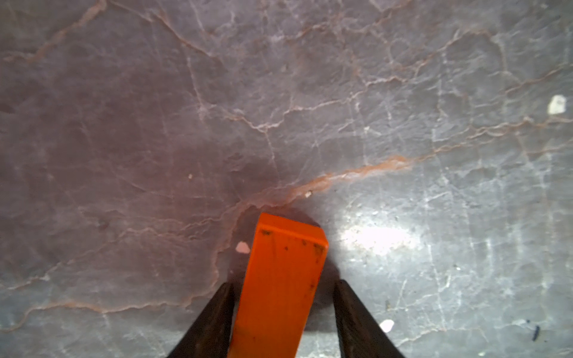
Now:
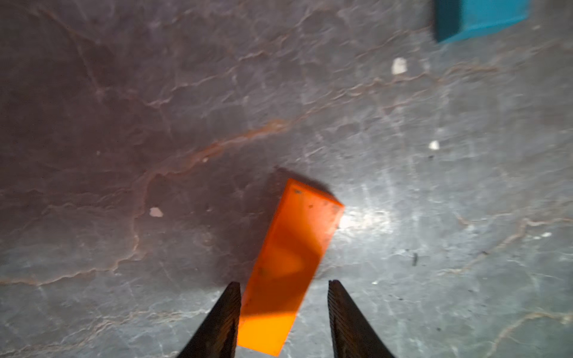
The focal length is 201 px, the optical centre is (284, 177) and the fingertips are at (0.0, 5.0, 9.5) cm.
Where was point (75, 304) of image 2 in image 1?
[139, 338]
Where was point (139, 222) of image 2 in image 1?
[222, 256]
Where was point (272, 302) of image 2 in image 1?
out of view
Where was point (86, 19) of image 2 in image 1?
[202, 27]
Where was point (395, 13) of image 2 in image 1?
[563, 42]
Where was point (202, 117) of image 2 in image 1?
[312, 146]
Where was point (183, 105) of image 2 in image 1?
[293, 131]
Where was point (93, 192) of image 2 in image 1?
[177, 219]
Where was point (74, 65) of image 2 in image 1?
[180, 78]
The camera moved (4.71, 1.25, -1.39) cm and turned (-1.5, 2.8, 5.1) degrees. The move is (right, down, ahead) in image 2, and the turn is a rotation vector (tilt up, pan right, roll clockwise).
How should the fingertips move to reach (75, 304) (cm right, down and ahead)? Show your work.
Same point in image 1: (139, 338)
Lens distortion: small
With the camera's turn undone = (139, 338) rotated by (1.5, -2.8, -5.1) degrees = (142, 348)
Disparity in x = 142 - 75 = 67 px
Pixels from centre = 142 - 284 = -142 px
Depth = (focal length × move right - pixels from centre × move ahead) / disparity = (201 × 4.71 - (-142) × (-1.39)) / 67 = (946.71 - 197.38) / 67 = 749.33 / 67 = 11.2 cm
Right of the camera ≈ -11.7 cm
Down from the camera ≈ 6.7 cm
From the fingertips = (right, down, depth) - fingertips = (-11.7, 6.7, 11.2) - (0.0, 5.0, 9.5) = (-11.7, 1.7, 1.7) cm
Between the fingers? no
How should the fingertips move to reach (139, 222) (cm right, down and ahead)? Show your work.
Same point in image 1: (222, 256)
Lens distortion: small
With the camera's turn undone = (222, 256) rotated by (1.5, -2.8, -5.1) degrees = (219, 257)
Disparity in x = 219 - 139 = 80 px
Pixels from centre = 219 - 284 = -65 px
Depth = (focal length × move right - pixels from centre × move ahead) / disparity = (201 × 4.71 - (-65) × (-1.39)) / 80 = (946.71 - 90.35) / 80 = 856.36 / 80 = 10.7 cm
Right of the camera ≈ -7.7 cm
Down from the camera ≈ 2.2 cm
From the fingertips = (right, down, depth) - fingertips = (-7.7, 2.2, 10.7) - (0.0, 5.0, 9.5) = (-7.7, -2.8, 1.2) cm
Between the fingers? no
